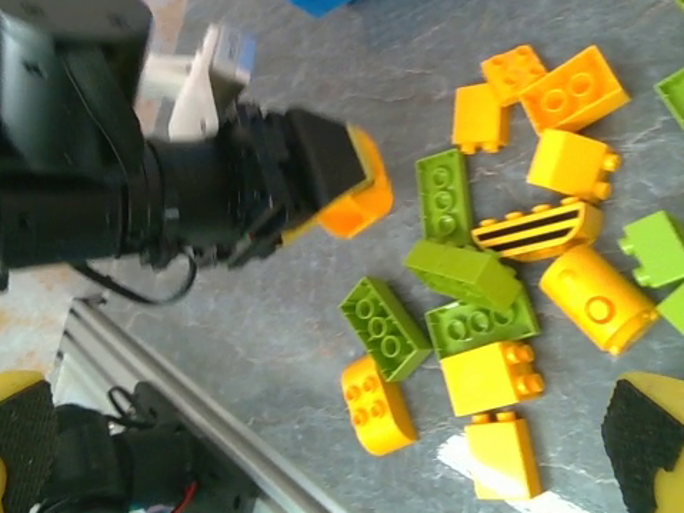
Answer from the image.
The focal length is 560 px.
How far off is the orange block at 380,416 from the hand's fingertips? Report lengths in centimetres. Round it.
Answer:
28 centimetres in a straight line.
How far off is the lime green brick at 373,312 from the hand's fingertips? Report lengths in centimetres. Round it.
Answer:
28 centimetres in a straight line.
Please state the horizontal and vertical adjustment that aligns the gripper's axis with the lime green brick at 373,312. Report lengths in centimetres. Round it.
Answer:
Go 3 centimetres right and 16 centimetres down.
